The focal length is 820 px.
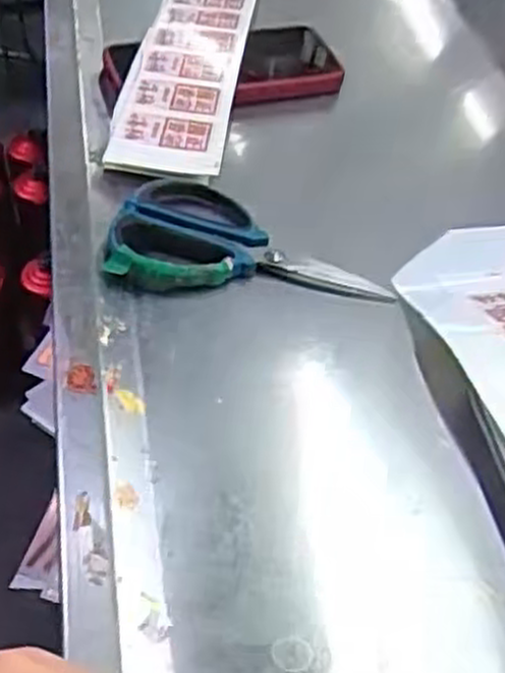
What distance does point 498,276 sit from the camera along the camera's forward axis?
19.73 inches

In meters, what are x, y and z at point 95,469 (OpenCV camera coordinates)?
(-0.075, 0.063, 0.376)

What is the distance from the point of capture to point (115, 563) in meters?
0.344

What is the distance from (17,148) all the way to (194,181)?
0.865m

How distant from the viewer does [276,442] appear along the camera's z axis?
403 millimetres

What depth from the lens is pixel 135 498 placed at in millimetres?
370

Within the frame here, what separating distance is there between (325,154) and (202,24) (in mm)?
468

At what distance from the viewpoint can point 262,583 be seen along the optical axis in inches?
13.65

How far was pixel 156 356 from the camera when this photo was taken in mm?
436

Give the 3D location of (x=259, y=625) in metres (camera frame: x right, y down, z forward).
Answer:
(0.003, 0.122, 0.333)

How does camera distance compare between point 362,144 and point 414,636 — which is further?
point 362,144

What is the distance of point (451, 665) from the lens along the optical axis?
33.2cm

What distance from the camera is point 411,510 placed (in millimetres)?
382

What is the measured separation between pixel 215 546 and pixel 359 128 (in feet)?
2.700

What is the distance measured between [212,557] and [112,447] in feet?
0.244

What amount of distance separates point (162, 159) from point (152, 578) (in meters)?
0.302

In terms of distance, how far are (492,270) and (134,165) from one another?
0.234 metres

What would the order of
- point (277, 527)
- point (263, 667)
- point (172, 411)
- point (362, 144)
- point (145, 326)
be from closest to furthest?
1. point (263, 667)
2. point (277, 527)
3. point (172, 411)
4. point (145, 326)
5. point (362, 144)

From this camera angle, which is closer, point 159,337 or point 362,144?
point 159,337

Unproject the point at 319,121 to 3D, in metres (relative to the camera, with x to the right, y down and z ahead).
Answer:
(0.079, -0.265, 1.087)

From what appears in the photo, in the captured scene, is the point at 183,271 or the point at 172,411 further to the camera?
the point at 183,271

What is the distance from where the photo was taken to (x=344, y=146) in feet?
3.660

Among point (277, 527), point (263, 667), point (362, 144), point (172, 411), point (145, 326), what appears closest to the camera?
point (263, 667)
